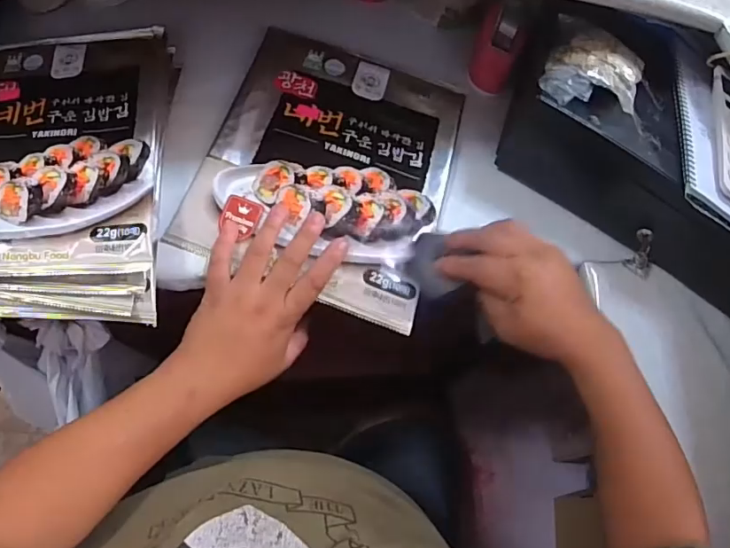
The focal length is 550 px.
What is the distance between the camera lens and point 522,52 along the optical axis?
51.8 centimetres

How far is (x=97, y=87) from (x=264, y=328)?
0.269 meters

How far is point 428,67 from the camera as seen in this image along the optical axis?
544mm

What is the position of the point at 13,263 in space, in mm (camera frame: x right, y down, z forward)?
(-268, -5, 358)

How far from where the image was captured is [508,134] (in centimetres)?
50.9

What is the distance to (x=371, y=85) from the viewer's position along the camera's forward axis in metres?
0.513

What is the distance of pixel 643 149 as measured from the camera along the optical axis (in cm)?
42.6

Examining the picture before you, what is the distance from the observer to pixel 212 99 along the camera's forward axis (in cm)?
47.4

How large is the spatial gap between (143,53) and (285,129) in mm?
155

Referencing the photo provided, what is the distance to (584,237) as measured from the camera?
1.662ft

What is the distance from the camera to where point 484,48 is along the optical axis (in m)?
0.518

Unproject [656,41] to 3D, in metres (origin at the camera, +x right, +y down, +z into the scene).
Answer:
(0.343, -0.235, 0.502)

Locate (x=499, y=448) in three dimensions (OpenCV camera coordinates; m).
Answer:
(0.229, 0.274, 0.831)

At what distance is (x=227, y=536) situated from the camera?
11.94 inches
